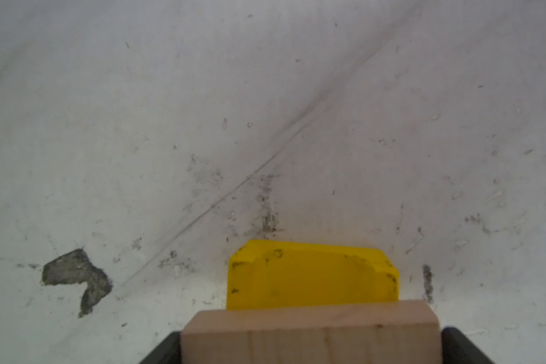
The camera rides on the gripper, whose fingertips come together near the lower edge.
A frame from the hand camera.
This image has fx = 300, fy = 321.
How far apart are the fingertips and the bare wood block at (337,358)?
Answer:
Approx. 0.015 m
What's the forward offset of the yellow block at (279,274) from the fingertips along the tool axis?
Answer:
Approx. 0.020 m
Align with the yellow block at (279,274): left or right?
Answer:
Left
